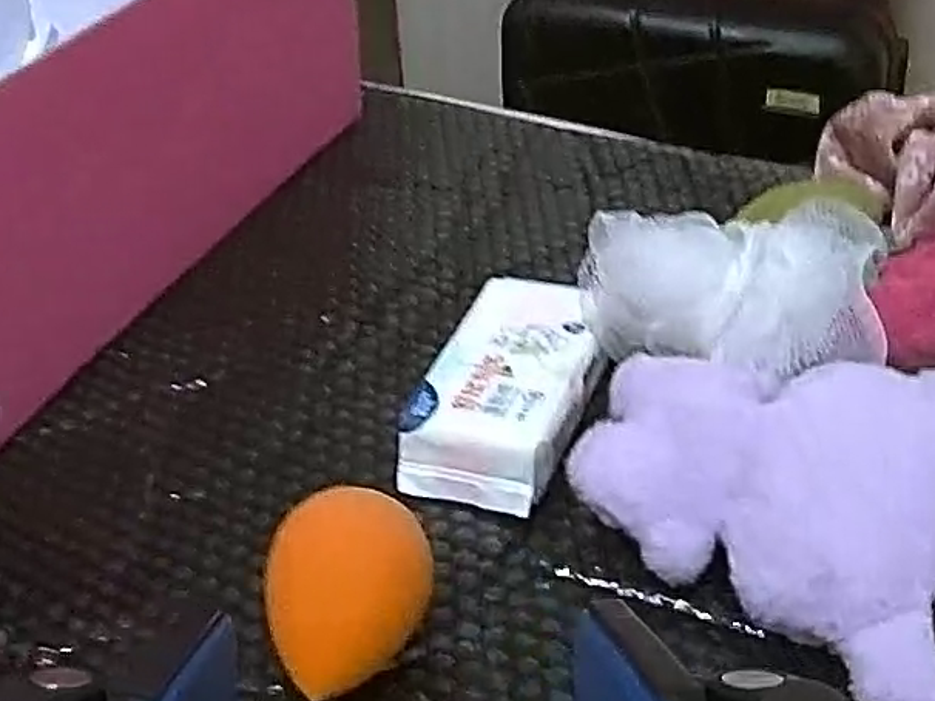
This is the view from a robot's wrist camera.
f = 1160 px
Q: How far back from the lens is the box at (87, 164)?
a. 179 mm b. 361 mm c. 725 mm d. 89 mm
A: b. 361 mm
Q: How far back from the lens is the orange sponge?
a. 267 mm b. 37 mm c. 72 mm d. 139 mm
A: a. 267 mm
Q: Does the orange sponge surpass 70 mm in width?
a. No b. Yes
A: a. No
